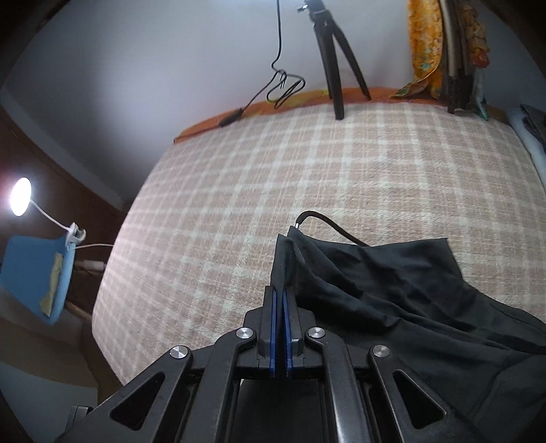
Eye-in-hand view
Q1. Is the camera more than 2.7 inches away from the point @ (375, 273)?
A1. Yes.

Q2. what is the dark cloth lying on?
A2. It's lying on what looks like a bed with a light beige checked cover.

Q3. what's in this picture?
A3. A wrist or gripper camera view of dark crumpled fabric on a beige checked cover, with black gripper fingers in front, a black stand at the back and a lit lamp on the left.

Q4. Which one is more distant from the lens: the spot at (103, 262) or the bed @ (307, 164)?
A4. The spot at (103, 262).

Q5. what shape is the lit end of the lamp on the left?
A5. It looks like a rounded oval.

